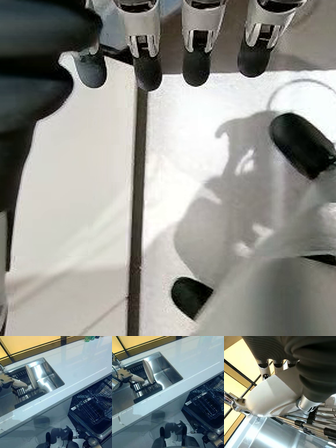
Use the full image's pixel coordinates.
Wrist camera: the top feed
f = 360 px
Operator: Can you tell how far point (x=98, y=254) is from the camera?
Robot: Roughly 61.1 centimetres.
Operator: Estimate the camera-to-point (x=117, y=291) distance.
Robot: 68.2 centimetres or so.
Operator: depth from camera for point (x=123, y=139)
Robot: It's 64.8 centimetres away.
